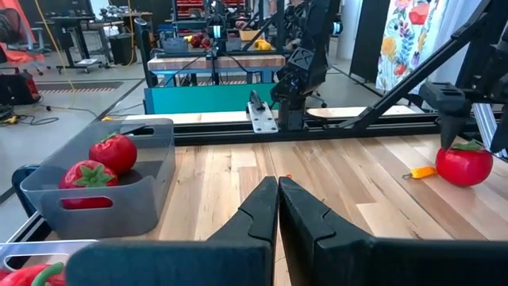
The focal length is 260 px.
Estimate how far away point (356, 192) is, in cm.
38.9
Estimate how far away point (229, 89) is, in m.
1.42
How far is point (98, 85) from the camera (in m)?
4.16
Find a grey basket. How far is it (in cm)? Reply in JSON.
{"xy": [125, 219], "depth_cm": 30.5}
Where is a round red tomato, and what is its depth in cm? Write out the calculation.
Position in the image: (464, 164)
Endpoints: (464, 144), (464, 186)
Size in the image = 186 - 144 = 42 px
Real size ≈ 6.2 cm
Distance = focal length × real size / size in the image = 260 × 6.2 / 42 = 38.4 cm
